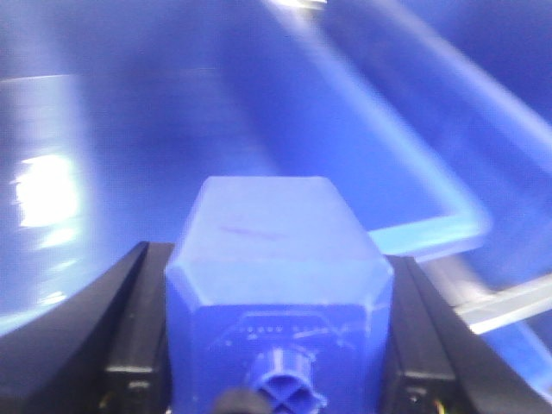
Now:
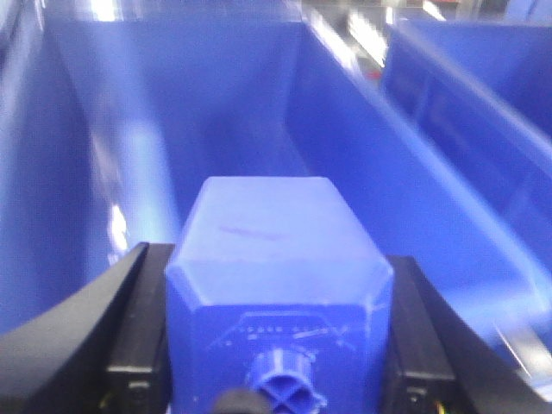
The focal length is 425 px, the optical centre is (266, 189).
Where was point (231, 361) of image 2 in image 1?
moved
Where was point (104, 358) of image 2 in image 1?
on the gripper
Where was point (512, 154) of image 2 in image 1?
[448, 90]
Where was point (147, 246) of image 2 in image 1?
on the gripper
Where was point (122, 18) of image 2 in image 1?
out of view
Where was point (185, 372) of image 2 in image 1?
on the gripper
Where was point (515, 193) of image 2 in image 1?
[450, 131]
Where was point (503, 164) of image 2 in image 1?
[438, 101]
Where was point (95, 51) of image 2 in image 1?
out of view
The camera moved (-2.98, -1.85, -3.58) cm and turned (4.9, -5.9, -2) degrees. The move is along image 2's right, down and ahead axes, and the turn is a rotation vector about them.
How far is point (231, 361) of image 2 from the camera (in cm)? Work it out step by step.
Same point in image 1: it moved, so can't triangulate
Depth ≈ 8.0 cm
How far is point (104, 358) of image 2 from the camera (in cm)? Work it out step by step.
Same point in image 1: it moves with the camera, so can't triangulate
Depth ≈ 8.0 cm
